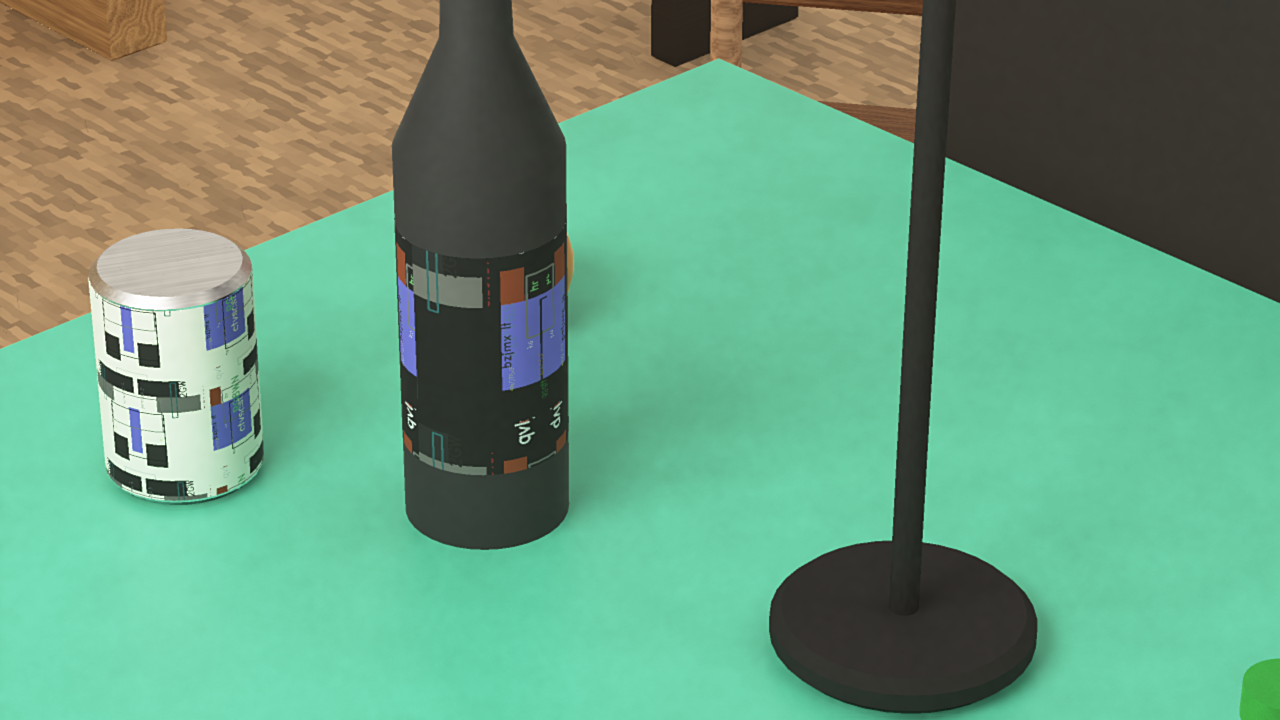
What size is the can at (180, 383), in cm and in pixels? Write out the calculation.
Actual span ≈ 12.7 cm
Edge pixels: (166, 229), (191, 503)
Span in pixels = √((191 - 166)² + (503 - 229)²) = 275 px
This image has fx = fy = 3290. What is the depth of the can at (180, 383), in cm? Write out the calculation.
Distance = focal length · actual span / span in pixels = 3290 · 12.7 / 275 = 151.9 cm
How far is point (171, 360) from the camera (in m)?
1.482
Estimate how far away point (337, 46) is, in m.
4.177
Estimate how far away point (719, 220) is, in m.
1.774
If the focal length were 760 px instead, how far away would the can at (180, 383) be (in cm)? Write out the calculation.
Distance = focal length · actual span / span in pixels = 760 · 12.7 / 275 = 35.1 cm
